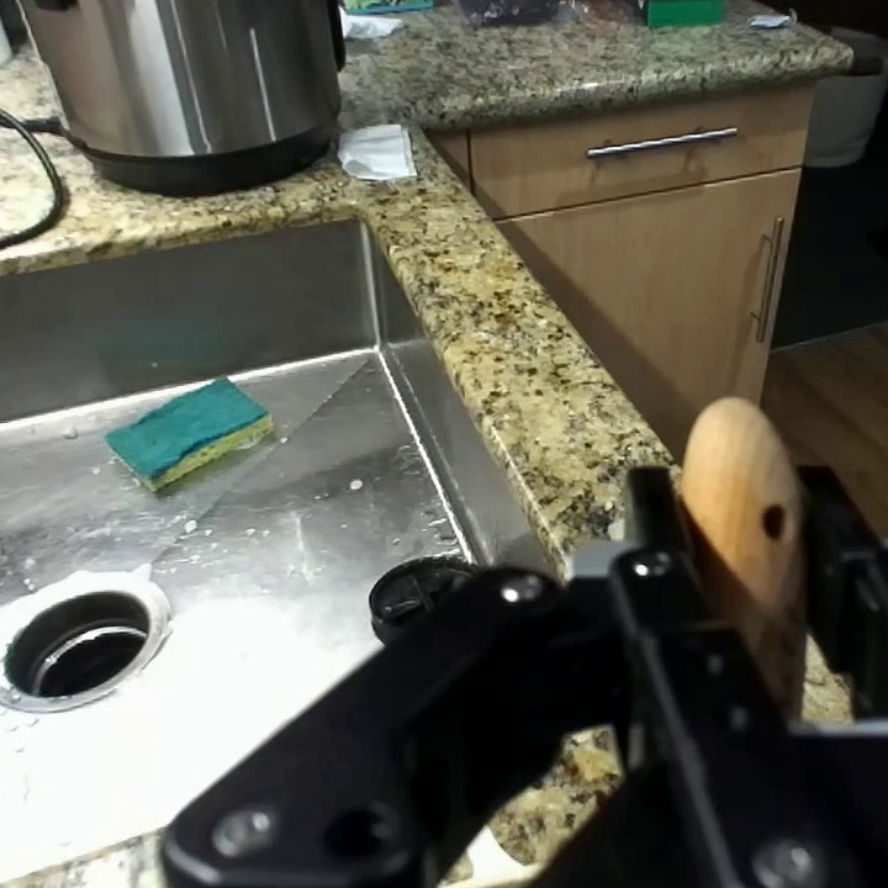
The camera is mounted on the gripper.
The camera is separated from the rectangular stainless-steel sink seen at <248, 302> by 78.6 cm.
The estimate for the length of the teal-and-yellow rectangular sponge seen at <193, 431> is 11.2 cm.
